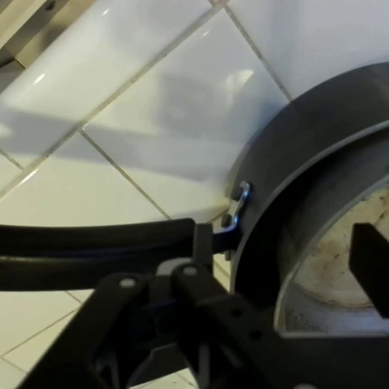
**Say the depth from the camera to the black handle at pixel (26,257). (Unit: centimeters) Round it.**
About 16 cm

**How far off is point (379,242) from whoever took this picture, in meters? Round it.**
About 0.14 m

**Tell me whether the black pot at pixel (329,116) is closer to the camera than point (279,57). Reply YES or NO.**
YES

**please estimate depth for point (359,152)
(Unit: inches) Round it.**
About 6 in

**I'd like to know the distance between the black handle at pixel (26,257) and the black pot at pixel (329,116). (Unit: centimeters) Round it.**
About 15 cm

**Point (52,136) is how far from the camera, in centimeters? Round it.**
About 25 cm

